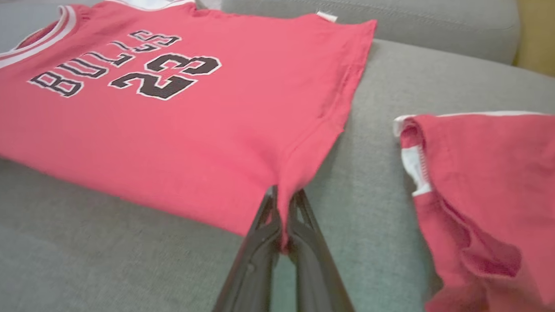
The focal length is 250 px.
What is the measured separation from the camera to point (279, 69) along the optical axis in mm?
258

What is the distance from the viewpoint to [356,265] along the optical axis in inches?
6.68

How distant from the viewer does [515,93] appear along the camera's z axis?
284 millimetres

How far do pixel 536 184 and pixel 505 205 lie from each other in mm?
43

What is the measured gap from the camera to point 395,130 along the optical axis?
21.9 centimetres

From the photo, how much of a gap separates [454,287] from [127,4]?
0.485 metres

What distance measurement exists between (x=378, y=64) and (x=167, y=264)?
0.994 feet

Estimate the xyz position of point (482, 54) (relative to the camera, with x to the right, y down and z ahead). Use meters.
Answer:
(0.352, -0.176, 0.423)

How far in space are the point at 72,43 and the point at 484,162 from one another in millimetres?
416

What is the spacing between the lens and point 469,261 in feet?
0.429

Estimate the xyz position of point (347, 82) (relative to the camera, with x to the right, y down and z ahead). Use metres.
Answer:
(0.073, -0.076, 0.263)

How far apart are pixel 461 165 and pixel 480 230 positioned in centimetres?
4.9

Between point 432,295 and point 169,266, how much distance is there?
0.184 meters

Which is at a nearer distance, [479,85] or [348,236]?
[348,236]

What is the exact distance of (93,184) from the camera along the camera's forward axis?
6.84 inches

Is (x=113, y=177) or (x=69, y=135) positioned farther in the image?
(x=69, y=135)

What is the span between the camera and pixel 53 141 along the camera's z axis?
7.65 inches

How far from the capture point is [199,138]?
0.647ft

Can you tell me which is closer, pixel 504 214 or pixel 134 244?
pixel 504 214

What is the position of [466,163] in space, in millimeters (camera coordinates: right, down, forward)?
(130, 5, 168)

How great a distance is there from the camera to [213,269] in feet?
0.564

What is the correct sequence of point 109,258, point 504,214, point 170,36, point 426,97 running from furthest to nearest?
point 170,36 > point 426,97 > point 109,258 > point 504,214

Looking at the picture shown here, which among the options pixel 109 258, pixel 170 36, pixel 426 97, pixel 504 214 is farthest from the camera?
pixel 170 36
